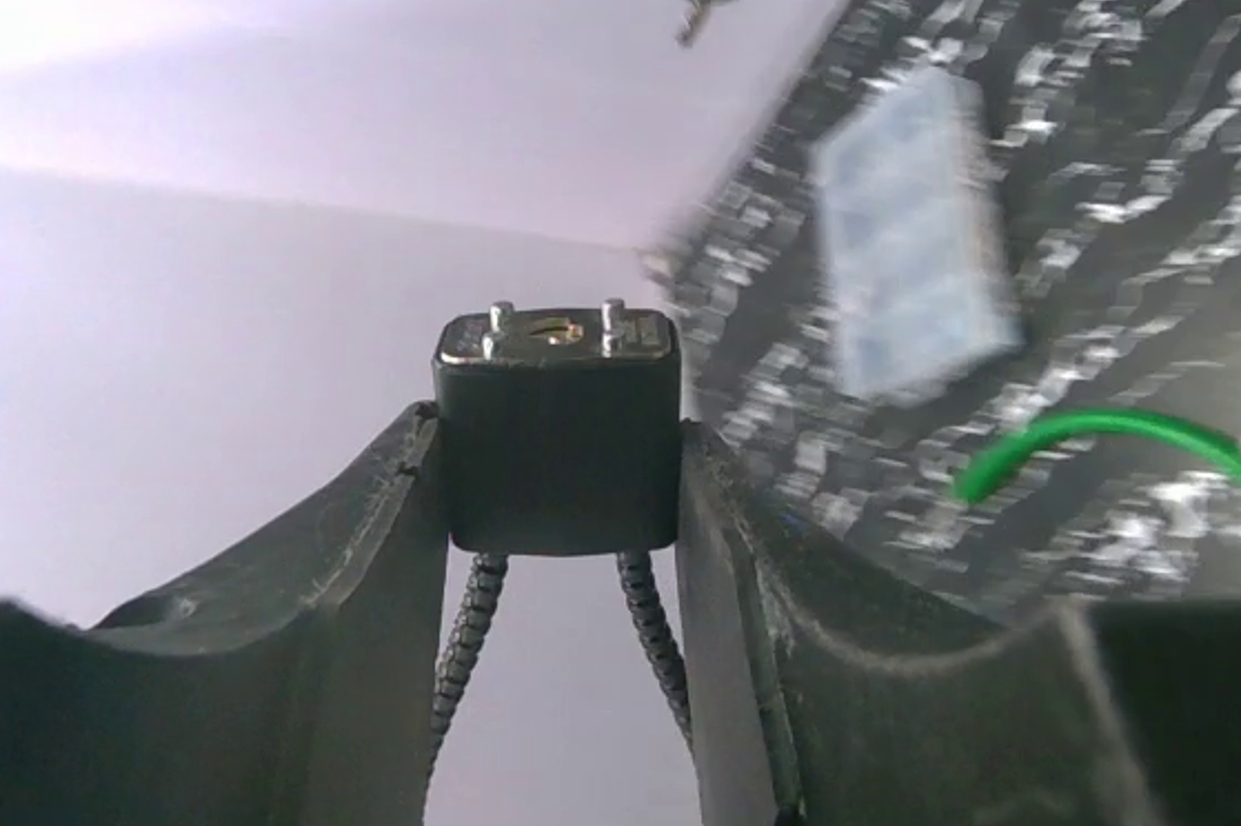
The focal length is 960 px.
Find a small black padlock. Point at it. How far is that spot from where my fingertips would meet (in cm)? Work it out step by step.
Where the fingertips would meet: at (562, 432), depth: about 14.9 cm
Small black padlock: at (558, 376), depth: about 12.5 cm
Forward = object depth - fingertip depth = 12.5 - 14.9 = -2.4 cm
Right of the fingertips: about 0.0 cm
Down from the fingertips: about -1.0 cm
Total distance = sqrt(forward^2 + right^2 + down^2) = sqrt((-2.4)^2 + 0.0^2 + (-1.0)^2) = 2.6 cm
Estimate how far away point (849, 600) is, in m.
0.077
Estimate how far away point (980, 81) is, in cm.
64.9
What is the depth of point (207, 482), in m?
0.828
